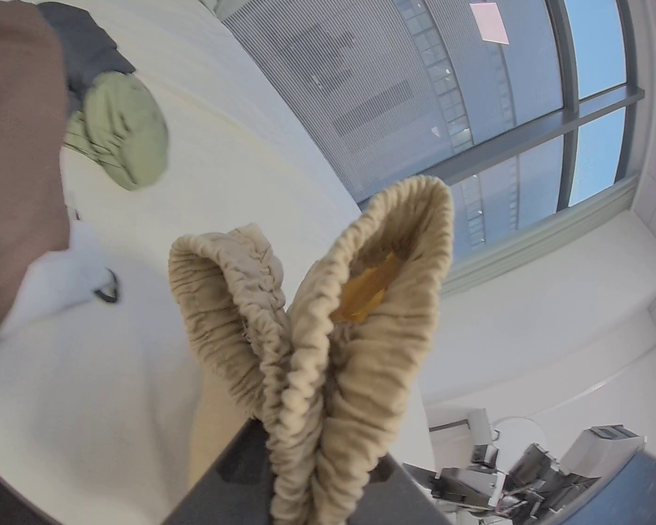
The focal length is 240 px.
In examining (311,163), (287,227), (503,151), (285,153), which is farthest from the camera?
(503,151)

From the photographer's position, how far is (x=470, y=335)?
1.754 meters

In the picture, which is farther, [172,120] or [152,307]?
[172,120]

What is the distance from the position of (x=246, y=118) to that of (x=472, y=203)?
62.20 inches

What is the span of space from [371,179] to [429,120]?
1.569 ft

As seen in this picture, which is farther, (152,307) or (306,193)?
(306,193)

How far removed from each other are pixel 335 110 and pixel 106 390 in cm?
134.2

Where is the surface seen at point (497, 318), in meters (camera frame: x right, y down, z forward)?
(1.366, 0.435, 1.707)

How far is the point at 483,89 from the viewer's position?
1034mm

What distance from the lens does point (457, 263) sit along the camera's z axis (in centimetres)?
174.6

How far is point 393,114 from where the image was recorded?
115.1 cm

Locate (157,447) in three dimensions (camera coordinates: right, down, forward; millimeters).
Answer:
(-122, 137, 121)

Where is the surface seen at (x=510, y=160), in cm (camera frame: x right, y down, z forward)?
(117.9, -65.0, 128.7)

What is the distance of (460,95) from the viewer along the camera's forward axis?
3.509 ft

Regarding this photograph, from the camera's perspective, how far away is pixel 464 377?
1.637m

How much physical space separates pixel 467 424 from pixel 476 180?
202.7cm

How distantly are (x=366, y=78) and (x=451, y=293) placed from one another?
169.6cm

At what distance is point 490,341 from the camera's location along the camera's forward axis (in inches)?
65.30

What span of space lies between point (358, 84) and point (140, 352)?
1.319 metres

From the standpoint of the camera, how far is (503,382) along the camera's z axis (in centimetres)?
181.5

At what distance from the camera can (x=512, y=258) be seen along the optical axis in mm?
1710

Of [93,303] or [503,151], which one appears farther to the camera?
[503,151]

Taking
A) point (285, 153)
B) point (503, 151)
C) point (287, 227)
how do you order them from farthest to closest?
1. point (503, 151)
2. point (285, 153)
3. point (287, 227)
